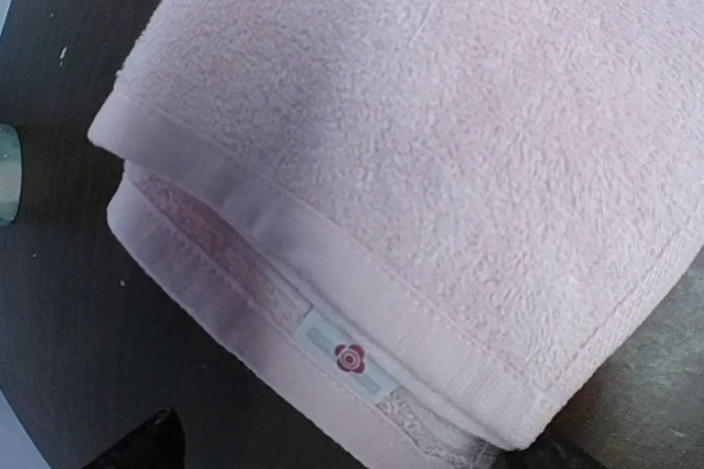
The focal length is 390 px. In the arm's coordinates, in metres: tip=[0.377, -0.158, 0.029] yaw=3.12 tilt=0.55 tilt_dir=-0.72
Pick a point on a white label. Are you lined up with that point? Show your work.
White label: at (332, 348)
Going straight down, the gripper lands at: (355, 429)
Gap right in the picture ≈ -0.007 m
Gap up in the picture ≈ 0.024 m
Picture right, in the arm's axes = (cos(yaw), sin(yaw)) = (cos(3.12), sin(3.12)) = (-1.000, 0.022)
Picture up, in the arm's axes = (-sin(yaw), cos(yaw)) = (-0.022, -1.000)
Move = gap right * picture right + gap up * picture up = -0.007 * (-1.000, 0.022) + 0.024 * (-0.022, -1.000) = (0.006, -0.024) m
New position = tip + move = (0.377, -0.158) + (0.006, -0.024) = (0.383, -0.182) m
Distance to move = sqrt(0.006^2 + (-0.024)^2) = 0.025 m
Lined up (within 0.02 m)? 0.025 >= 0.02, so no
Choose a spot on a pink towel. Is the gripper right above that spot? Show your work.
Pink towel: at (415, 173)
Going straight down, the gripper lands at: (355, 429)
Gap right in the picture ≈ 0.015 m
Gap up in the picture ≈ 0.067 m
Picture right, in the arm's axes = (cos(yaw), sin(yaw)) = (cos(3.12), sin(3.12)) = (-1.000, 0.022)
Picture up, in the arm's axes = (-sin(yaw), cos(yaw)) = (-0.022, -1.000)
Move = gap right * picture right + gap up * picture up = 0.015 * (-1.000, 0.022) + 0.067 * (-0.022, -1.000) = (-0.016, -0.067) m
New position = tip + move = (0.377, -0.158) + (-0.016, -0.067) = (0.361, -0.225) m
Distance to move = sqrt((-0.016)^2 + (-0.067)^2) = 0.069 m
Lined up (within 0.02 m)? 0.069 >= 0.02, so no
